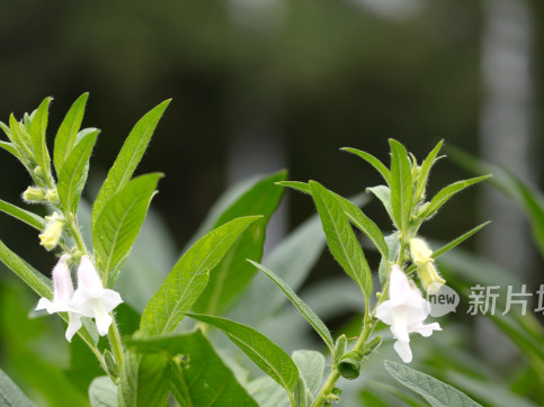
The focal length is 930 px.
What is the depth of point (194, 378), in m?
0.277
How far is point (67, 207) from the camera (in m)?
0.289
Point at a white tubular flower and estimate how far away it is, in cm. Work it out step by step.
Location: (404, 313)
Edge pixels: (395, 264), (412, 359)
Apparent span = √((412 - 395)² + (359 - 264)²) = 97 px
Physical span ≈ 2.9 cm
Distance = focal length × physical span / apparent span = 930 × 2.9 / 97 = 27.8 cm
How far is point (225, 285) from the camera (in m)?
0.389
